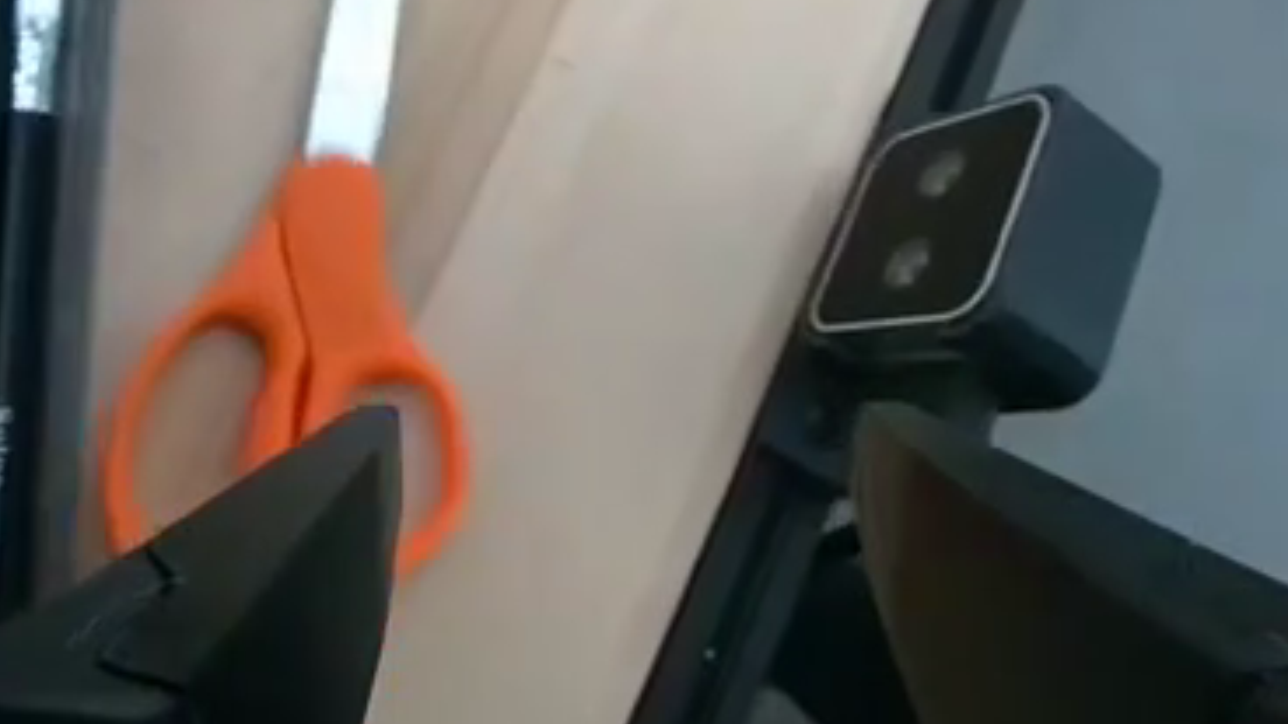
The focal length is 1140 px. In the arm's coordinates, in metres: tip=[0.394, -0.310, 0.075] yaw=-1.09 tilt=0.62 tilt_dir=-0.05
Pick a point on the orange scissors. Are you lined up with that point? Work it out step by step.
Orange scissors: at (288, 358)
Where the gripper would land, going straight down: (423, 447)
Error right in the picture ≈ -0.023 m
Error up in the picture ≈ 0.014 m
Picture right, in the arm's axes = (cos(yaw), sin(yaw)) = (cos(-1.09), sin(-1.09)) = (0.462, -0.887)
Picture up, in the arm's axes = (-sin(yaw), cos(yaw)) = (0.887, 0.462)
Move = error right * picture right + error up * picture up = -0.023 * (0.462, -0.887) + 0.014 * (0.887, 0.462) = (0.002, 0.027) m
Target = tip + move = (0.394, -0.310) + (0.002, 0.027) = (0.396, -0.283) m
Length of the move = sqrt(0.002^2 + 0.027^2) = 0.027 m
Lined up (within 0.02 m)? 0.027 >= 0.02, so no
